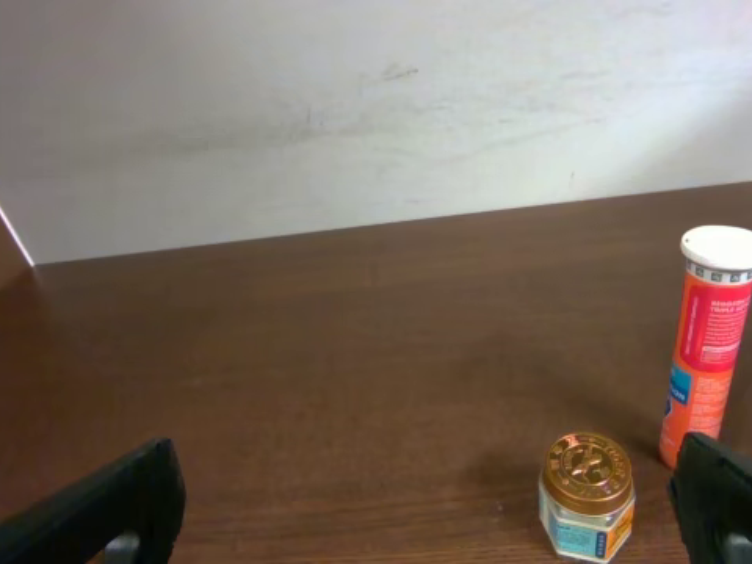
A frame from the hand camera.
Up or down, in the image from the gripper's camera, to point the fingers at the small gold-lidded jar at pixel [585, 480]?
Down.
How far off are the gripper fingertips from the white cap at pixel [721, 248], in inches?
7.2 inches.
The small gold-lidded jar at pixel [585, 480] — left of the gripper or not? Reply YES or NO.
NO.
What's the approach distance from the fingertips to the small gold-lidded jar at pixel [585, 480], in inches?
3.6 inches.
